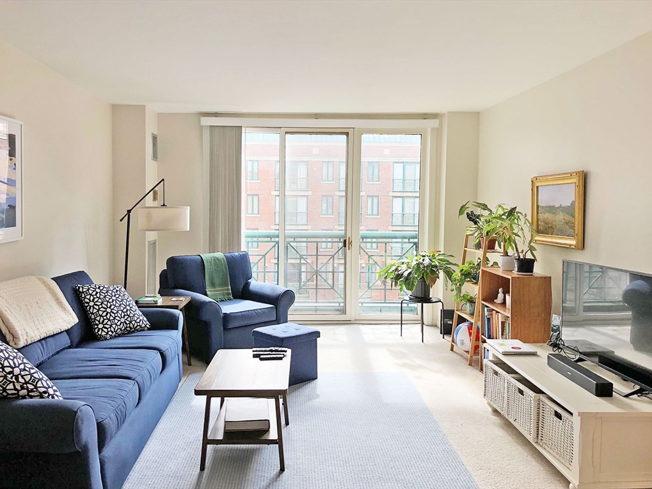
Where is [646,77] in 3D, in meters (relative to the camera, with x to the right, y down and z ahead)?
(1.85, -0.96, 2.96)

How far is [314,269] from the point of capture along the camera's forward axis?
598 centimetres

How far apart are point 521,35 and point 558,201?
1.36 m

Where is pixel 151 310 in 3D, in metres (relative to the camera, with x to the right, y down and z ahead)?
(-1.35, 0.51, 3.99)

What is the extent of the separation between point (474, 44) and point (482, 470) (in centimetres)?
248

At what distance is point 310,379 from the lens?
4.05m

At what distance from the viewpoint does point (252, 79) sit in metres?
4.13

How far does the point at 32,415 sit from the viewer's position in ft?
6.80

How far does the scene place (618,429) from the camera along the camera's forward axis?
2431 mm

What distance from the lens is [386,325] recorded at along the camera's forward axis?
5.97m

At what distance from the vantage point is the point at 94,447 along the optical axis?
216 centimetres

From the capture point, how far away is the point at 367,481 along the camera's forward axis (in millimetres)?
2580

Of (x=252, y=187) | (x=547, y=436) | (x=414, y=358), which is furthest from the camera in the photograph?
(x=252, y=187)

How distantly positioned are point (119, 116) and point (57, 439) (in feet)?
12.8

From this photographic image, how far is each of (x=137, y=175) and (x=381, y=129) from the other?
8.77 feet

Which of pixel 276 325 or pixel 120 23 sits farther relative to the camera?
pixel 276 325

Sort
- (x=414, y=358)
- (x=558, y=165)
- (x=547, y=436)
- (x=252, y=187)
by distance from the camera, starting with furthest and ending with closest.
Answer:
(x=252, y=187), (x=414, y=358), (x=558, y=165), (x=547, y=436)

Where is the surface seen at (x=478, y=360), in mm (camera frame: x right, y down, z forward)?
(1371, 1040, 4626)

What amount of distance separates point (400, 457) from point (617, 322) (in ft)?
4.48

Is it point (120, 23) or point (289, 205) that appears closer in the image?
point (120, 23)

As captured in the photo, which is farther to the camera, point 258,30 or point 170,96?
point 170,96

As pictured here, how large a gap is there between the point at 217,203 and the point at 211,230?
31 cm

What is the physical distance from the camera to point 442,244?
5.69 meters
